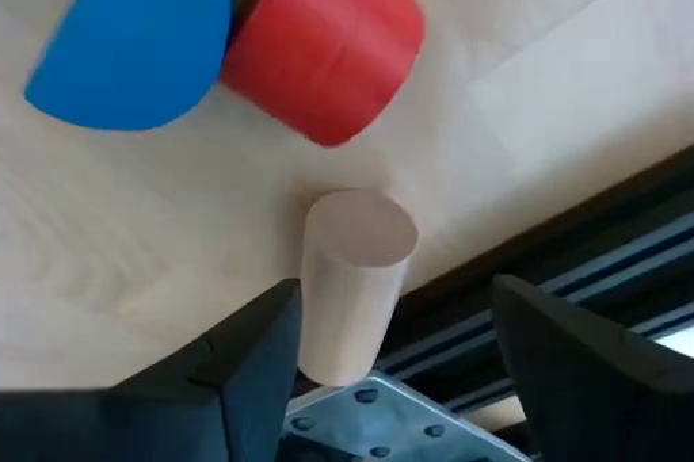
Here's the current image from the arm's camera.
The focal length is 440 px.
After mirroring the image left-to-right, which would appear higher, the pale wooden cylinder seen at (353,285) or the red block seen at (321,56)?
The red block
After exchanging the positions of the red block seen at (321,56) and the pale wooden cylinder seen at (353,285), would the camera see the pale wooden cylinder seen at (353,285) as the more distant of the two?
No
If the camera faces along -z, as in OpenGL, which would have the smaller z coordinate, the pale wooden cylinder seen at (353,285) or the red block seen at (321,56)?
The pale wooden cylinder
